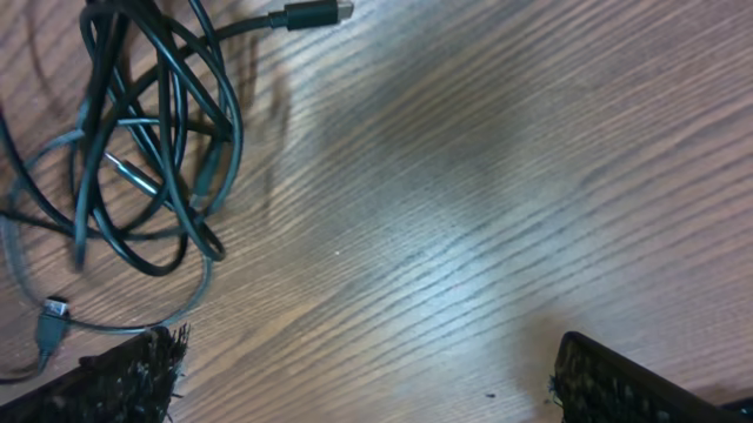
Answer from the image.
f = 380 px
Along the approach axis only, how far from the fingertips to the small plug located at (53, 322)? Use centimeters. 13.7 centimeters
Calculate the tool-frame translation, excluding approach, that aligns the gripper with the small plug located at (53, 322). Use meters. 0.228 meters to the left / 0.113 meters down
